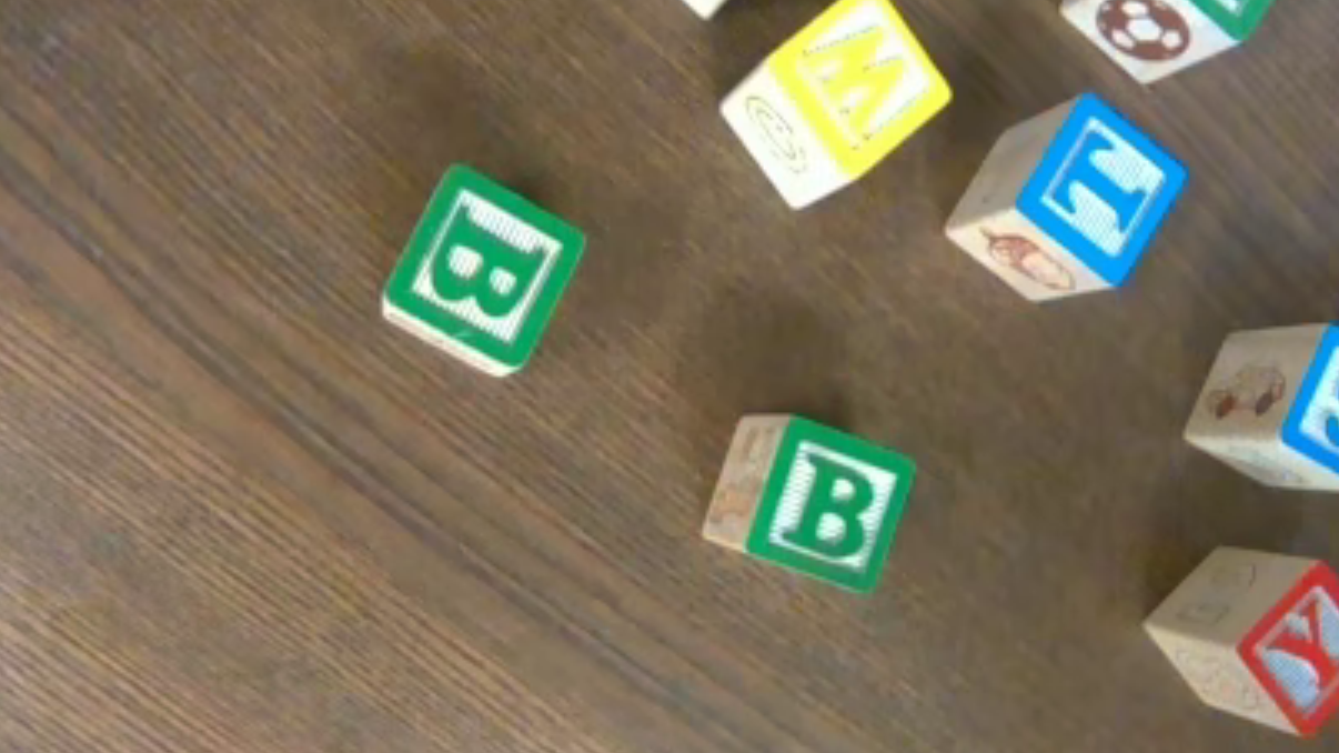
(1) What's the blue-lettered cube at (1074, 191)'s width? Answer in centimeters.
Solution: 3.9
